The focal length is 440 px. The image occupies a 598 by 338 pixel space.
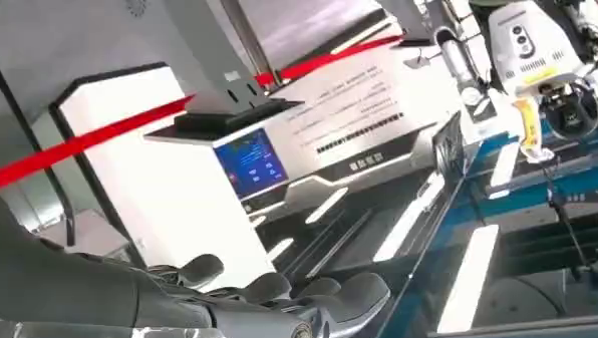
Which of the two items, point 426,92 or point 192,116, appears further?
point 426,92

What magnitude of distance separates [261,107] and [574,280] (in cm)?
274.5

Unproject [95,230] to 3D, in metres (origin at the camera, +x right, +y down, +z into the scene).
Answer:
(-0.685, 0.207, 1.415)

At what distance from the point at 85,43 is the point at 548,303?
3.451m

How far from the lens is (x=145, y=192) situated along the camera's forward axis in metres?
3.320

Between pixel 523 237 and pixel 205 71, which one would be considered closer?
pixel 205 71

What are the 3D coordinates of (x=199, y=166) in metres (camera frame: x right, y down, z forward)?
(-0.862, -0.016, 3.688)

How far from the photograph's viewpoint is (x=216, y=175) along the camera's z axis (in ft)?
12.398

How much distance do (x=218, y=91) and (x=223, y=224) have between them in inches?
98.94

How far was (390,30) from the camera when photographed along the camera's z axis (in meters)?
6.475

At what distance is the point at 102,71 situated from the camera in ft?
10.886

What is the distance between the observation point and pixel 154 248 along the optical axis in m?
3.411

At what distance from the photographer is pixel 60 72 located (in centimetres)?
293.3

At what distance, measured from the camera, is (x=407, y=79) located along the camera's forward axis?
6.554 meters

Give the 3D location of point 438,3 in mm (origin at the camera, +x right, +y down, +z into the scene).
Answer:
(607, -722, 1940)

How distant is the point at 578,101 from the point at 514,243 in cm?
196.1

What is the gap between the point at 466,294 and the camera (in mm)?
2823

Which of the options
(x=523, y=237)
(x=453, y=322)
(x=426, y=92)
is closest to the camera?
(x=453, y=322)

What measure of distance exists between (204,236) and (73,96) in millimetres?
1513

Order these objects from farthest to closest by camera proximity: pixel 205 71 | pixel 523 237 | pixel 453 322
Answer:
pixel 523 237 > pixel 453 322 > pixel 205 71

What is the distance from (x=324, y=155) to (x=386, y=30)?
2.277 m

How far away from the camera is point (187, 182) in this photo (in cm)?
357.3

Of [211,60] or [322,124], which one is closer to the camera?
[211,60]
